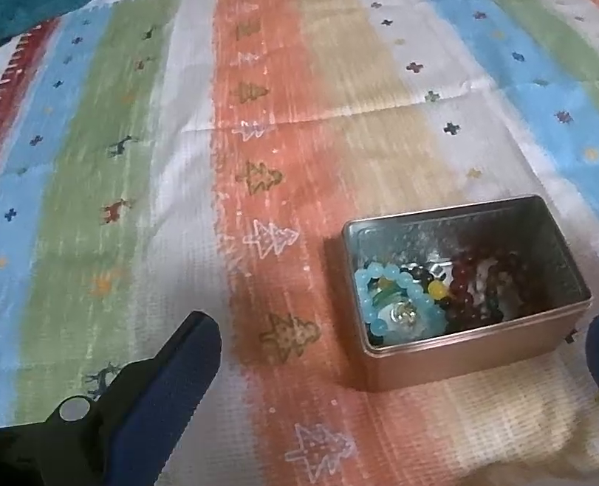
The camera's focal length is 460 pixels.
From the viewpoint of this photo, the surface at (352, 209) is 36.6 cm away.
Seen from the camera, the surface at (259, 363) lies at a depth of 29.0 cm.
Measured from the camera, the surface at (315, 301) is 31.7 cm away.
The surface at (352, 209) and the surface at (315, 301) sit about 8.9 cm from each other.
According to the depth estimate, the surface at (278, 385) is 28.0 cm from the camera.
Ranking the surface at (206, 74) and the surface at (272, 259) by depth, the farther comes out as the surface at (206, 74).
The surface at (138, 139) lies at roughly 43.7 cm from the camera.
